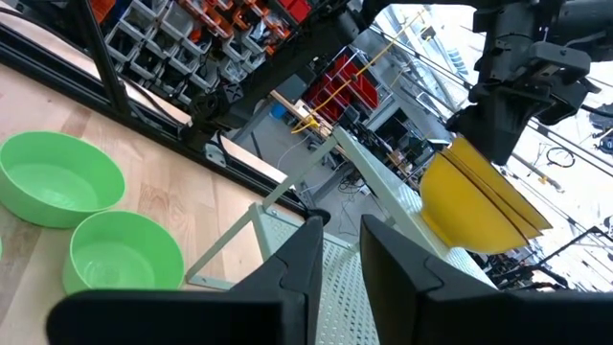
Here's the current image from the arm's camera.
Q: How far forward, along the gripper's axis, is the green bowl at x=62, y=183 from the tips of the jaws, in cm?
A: about 24.6 centimeters
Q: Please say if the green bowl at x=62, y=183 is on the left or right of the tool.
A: left
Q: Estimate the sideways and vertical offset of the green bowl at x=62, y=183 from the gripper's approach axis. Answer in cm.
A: left by 31.1 centimeters, then down by 8.7 centimeters
